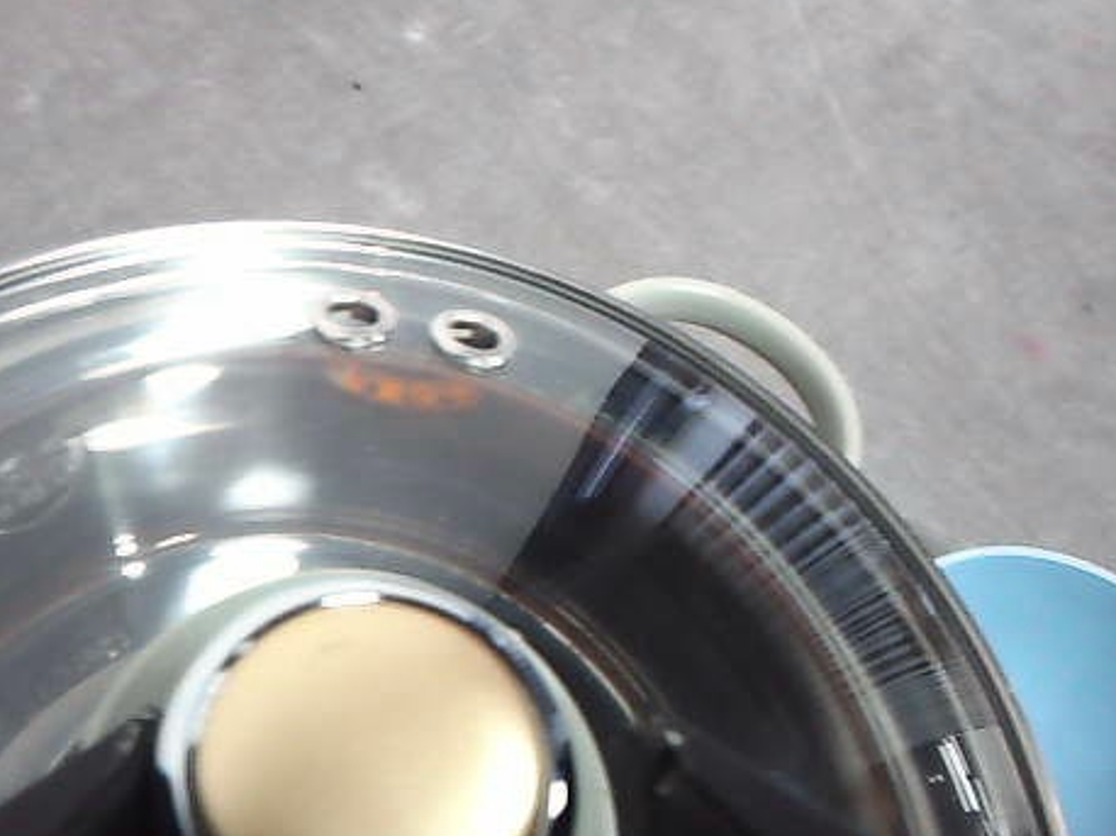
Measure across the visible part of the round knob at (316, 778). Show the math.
Actual size ≈ 4.0 cm
Edge pixels: (193, 778), (547, 778)
Size in pixels = 547 - 193 = 354 px
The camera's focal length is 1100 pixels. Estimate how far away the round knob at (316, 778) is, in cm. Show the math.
Distance from the camera = focal length * actual size / size in pixels = 1100 * 4.0 / 354 = 12.4 cm
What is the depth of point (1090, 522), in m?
0.387
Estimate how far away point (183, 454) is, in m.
0.230
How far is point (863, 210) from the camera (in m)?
0.441
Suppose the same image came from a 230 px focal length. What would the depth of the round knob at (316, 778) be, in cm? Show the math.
Distance from the camera = focal length * actual size / size in pixels = 230 * 4.0 / 354 = 2.6 cm
